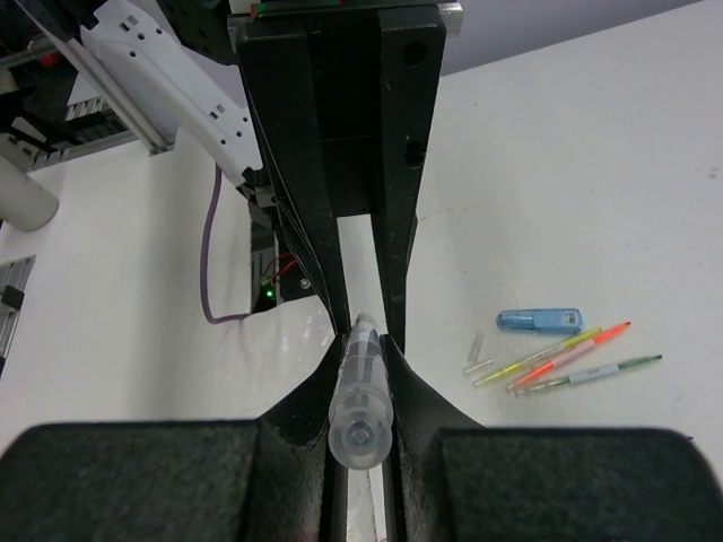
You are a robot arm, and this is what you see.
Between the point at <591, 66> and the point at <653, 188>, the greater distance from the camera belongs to the point at <591, 66>.
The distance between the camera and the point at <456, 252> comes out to 55cm.
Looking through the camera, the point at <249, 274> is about 60cm away.
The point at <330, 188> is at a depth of 17cm.
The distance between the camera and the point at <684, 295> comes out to 46cm.
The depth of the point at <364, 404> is 9cm.
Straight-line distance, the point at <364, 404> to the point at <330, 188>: 11cm.
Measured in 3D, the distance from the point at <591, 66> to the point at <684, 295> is 38cm.
